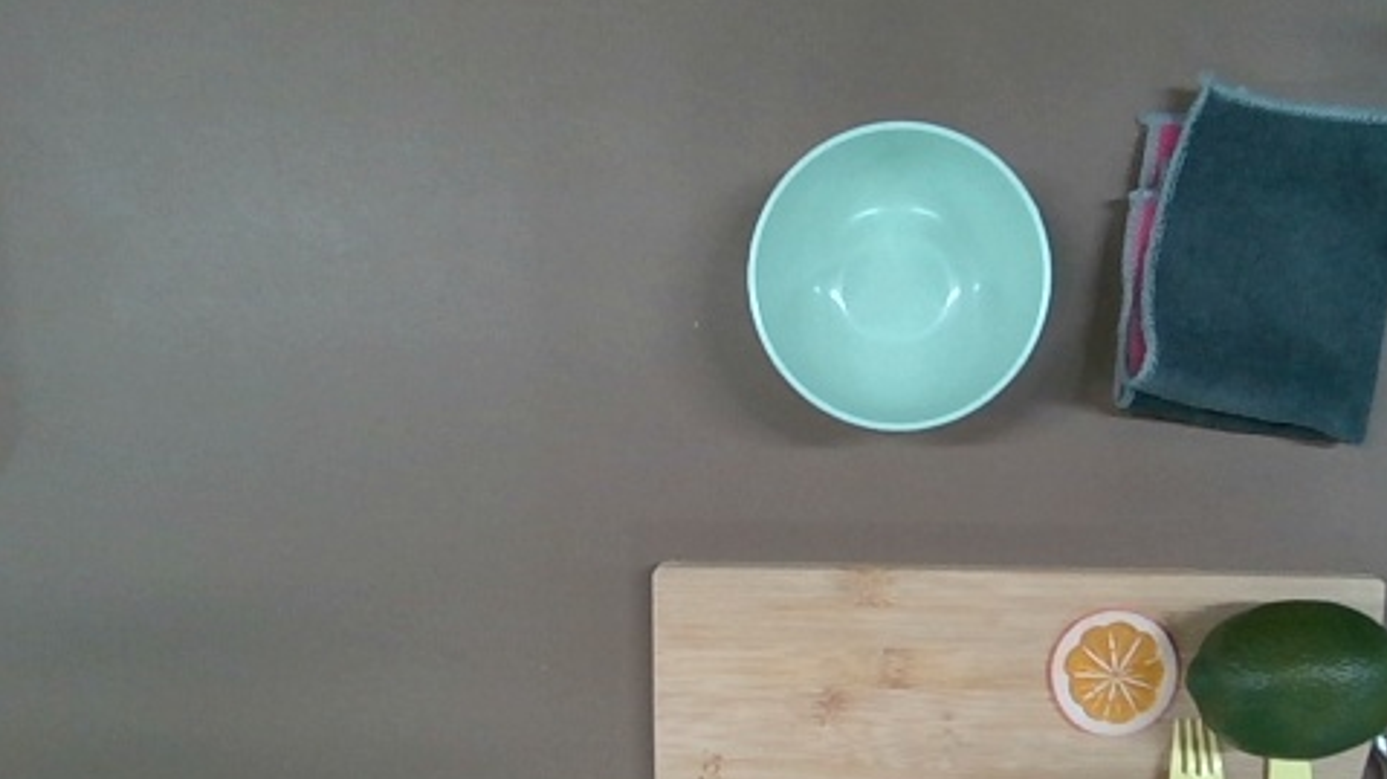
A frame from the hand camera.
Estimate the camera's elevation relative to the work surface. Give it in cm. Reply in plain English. It's 50.9 centimeters up.
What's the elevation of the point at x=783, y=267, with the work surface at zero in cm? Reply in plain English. It's 3.6 centimeters up.
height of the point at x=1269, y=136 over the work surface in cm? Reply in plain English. It's 1.6 centimeters up.
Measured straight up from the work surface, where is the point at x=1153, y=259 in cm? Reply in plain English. It's 2.4 centimeters up.
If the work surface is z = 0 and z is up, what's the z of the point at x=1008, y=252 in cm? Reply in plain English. It's 3.9 centimeters up.
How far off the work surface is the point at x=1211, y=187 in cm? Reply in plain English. It's 1.8 centimeters up.
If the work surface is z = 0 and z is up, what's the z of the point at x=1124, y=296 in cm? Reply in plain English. It's 1.6 centimeters up.
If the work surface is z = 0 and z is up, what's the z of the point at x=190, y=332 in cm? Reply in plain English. Its height is 0.0 centimeters.
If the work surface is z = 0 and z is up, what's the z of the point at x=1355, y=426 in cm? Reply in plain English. Its height is 1.9 centimeters.
